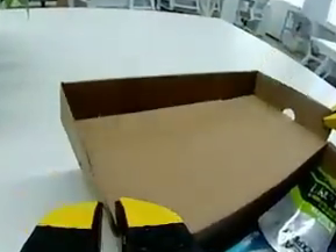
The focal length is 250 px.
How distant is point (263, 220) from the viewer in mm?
200

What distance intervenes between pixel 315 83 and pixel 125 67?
681 mm

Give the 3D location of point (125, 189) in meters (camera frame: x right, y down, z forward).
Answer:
(-0.029, 0.045, 0.169)

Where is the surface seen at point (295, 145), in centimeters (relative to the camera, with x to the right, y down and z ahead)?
(14.9, 2.7, 25.7)

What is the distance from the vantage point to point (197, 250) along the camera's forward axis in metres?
0.075

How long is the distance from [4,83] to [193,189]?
1.183ft

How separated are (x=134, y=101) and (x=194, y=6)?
3465mm

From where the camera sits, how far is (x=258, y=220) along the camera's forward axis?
7.81 inches

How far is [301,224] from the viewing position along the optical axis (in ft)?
0.673

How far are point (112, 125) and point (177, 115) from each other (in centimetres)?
7.2

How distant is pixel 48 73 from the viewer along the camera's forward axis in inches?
16.01

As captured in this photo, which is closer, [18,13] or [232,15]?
[18,13]

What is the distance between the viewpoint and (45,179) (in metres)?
0.243

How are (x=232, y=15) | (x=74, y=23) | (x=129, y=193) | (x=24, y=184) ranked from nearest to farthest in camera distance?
(x=129, y=193) < (x=24, y=184) < (x=74, y=23) < (x=232, y=15)

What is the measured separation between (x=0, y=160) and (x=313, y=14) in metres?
5.370

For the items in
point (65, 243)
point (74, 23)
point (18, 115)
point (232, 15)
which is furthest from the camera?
point (232, 15)

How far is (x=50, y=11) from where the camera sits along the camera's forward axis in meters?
0.718

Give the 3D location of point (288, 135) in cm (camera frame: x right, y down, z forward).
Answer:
(14.8, 1.5, 27.4)

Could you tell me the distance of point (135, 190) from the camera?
0.170 metres

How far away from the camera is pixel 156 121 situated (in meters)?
0.248

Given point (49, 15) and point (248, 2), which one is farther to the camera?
point (248, 2)

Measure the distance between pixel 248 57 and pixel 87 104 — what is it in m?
0.671

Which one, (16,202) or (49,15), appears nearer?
(16,202)
